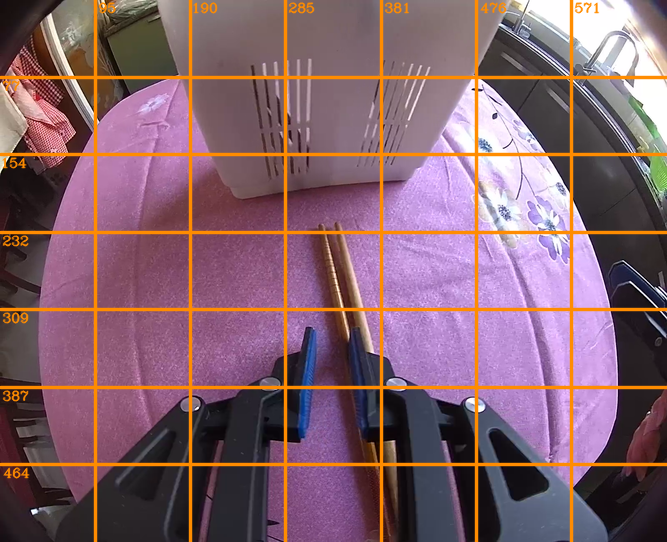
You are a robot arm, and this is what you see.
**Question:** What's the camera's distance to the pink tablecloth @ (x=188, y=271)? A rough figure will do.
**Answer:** 0.14 m or so.

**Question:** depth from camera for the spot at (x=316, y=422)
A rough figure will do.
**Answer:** 0.12 m or so.

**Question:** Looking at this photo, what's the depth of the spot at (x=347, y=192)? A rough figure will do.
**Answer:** 0.17 m.

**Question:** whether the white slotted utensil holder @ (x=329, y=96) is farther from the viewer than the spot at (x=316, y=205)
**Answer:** no

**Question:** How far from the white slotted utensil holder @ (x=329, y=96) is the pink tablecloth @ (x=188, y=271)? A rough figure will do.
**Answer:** Roughly 0.13 m.

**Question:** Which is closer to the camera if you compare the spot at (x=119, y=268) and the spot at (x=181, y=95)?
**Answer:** The spot at (x=119, y=268) is closer.

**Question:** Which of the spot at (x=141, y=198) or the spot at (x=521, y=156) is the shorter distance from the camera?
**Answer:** The closer one is the spot at (x=141, y=198).

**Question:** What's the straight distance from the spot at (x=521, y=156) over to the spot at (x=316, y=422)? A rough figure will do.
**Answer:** Roughly 0.32 m in a straight line.

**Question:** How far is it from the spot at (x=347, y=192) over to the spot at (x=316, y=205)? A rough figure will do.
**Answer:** Close to 0.02 m.

